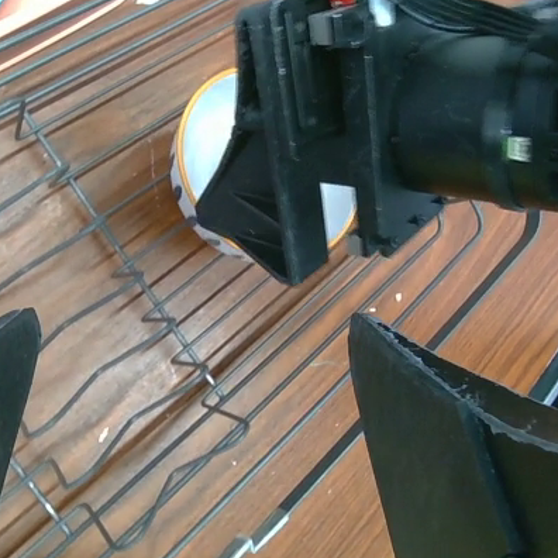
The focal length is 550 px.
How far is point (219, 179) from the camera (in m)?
0.233
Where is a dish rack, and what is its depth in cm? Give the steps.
Position in the image: (23, 195)
Edges: (18, 67), (264, 540)
Span in the image = √((264 - 18)² + (540 - 67)²) = 533 px
Actual span ≈ 28.3 cm
Distance from the camera = focal length × actual span / span in the image = 550 × 28.3 / 533 = 29.2 cm
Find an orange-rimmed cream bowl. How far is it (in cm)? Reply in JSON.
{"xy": [207, 120], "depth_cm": 28.8}
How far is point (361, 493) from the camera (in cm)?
38.8
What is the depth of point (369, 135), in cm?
17.5
